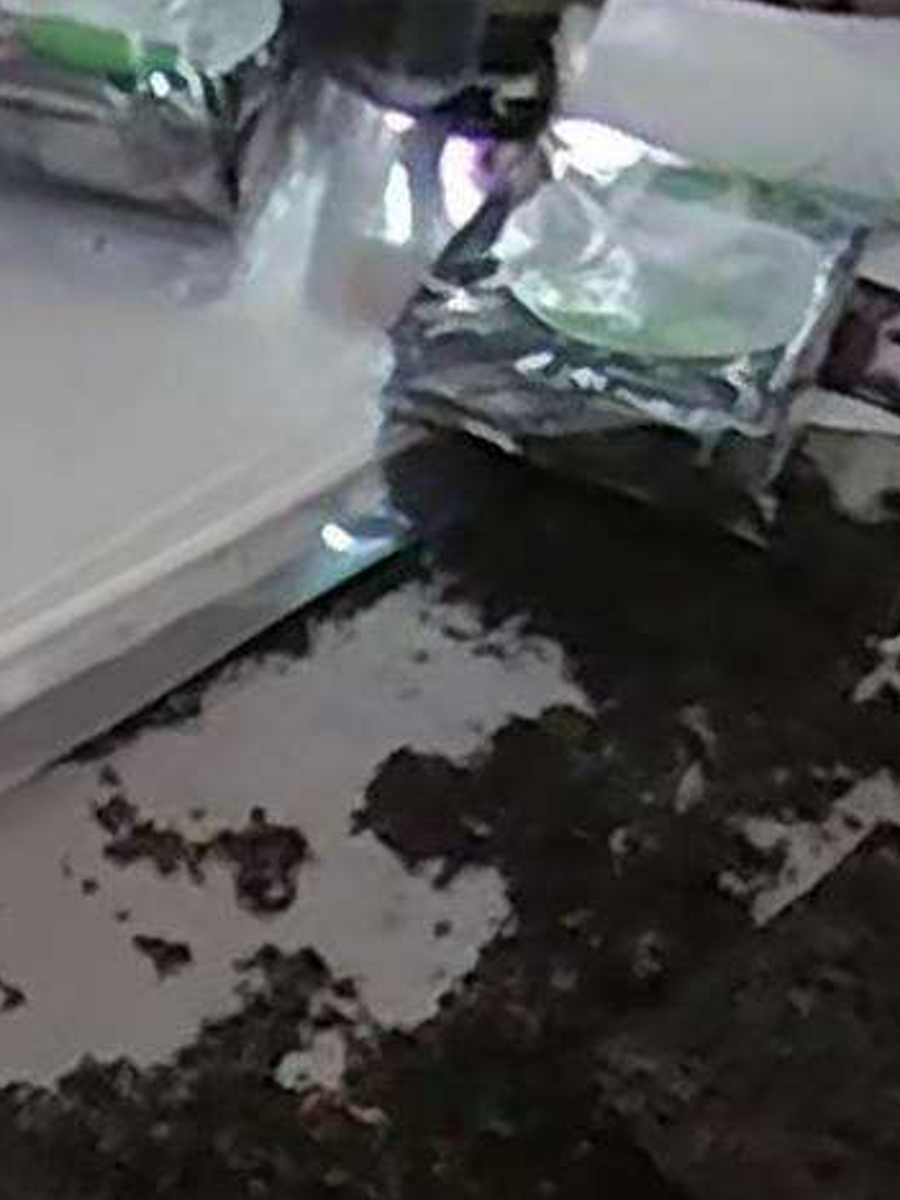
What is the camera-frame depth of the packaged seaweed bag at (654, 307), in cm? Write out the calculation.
Opposite edges: (441, 251), (815, 385)
Real span across the line of sight ≈ 19.6 cm
Apparent span = √((815 - 441)² + (385 - 251)²) = 397 px
Focal length ≈ 2020 px
Depth = focal length · real span / apparent span = 2020 · 19.6 / 397 = 99.7 cm
